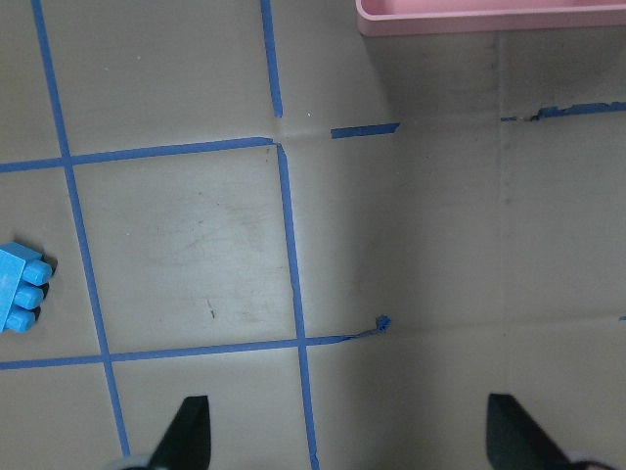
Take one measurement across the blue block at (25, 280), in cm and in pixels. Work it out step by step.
Real span: about 9.9 cm
Opposite edges: (25, 247), (25, 331)
Span in pixels = 331 - 247 = 84 px
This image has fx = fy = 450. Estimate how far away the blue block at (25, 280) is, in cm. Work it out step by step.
Depth = focal length * real span / span in pixels = 450 * 9.9 / 84 = 53.0 cm
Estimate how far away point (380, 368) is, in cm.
55.4
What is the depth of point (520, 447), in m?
0.121
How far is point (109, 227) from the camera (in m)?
0.522
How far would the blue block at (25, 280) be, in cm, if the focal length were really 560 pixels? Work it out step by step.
Depth = focal length * real span / span in pixels = 560 * 9.9 / 84 = 66.0 cm
